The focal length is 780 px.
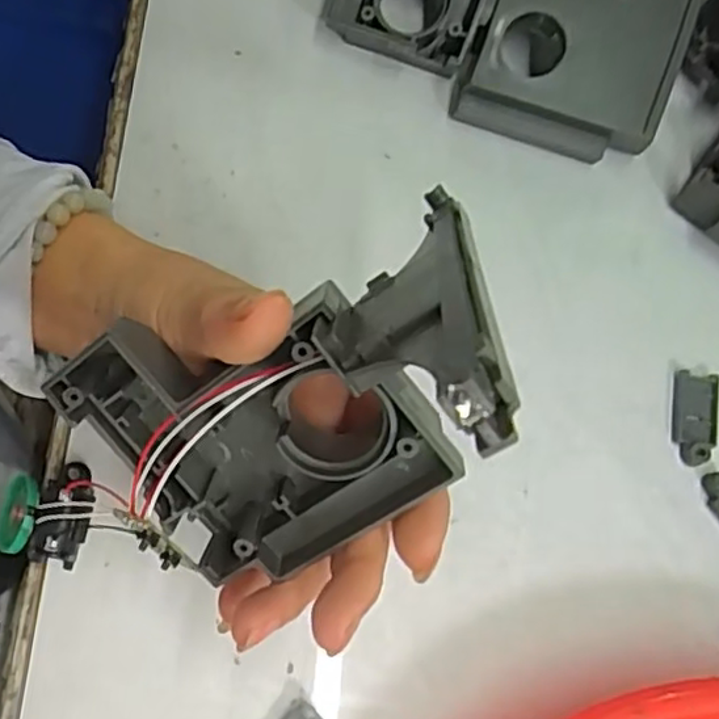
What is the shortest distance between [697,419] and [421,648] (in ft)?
0.449

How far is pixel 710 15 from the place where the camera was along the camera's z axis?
1.169 feet

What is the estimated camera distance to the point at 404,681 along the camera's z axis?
273mm

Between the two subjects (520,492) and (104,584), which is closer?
(104,584)

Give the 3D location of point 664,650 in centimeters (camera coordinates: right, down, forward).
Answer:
(10.6, 10.4, 29.4)

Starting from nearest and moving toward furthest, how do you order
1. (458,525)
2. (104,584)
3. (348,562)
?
(348,562), (104,584), (458,525)

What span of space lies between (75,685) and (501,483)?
0.553ft

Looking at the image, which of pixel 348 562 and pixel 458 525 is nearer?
pixel 348 562

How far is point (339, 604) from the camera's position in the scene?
0.191 metres

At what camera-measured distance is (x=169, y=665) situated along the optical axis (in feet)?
0.852

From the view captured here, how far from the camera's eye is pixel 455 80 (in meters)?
0.334

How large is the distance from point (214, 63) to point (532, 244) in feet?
0.478

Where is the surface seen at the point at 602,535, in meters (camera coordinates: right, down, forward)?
(0.087, 0.065, 0.301)

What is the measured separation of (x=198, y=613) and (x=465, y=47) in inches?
9.54

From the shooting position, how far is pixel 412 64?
33.7 cm

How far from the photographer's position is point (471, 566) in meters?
0.287

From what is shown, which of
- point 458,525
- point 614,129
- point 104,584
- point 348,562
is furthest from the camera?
point 614,129

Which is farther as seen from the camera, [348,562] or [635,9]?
[635,9]

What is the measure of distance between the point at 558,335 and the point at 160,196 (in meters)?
0.165

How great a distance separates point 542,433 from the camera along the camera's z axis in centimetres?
30.4

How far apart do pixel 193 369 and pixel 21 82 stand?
42.4 centimetres

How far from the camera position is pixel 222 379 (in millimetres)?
192

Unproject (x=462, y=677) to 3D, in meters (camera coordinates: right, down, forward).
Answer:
(0.034, 0.111, 0.276)
